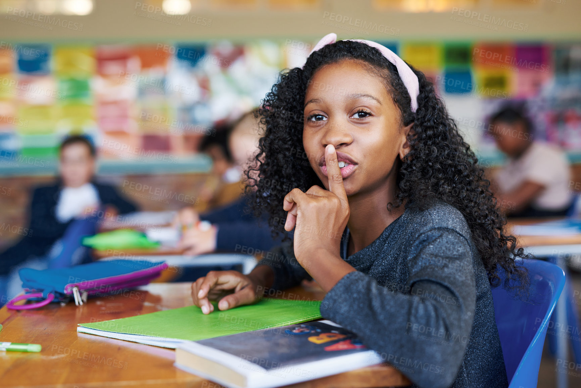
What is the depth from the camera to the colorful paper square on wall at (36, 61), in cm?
460.5
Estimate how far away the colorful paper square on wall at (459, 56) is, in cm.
485.9
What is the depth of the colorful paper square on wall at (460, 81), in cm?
490.6
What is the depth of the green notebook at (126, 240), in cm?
226.8
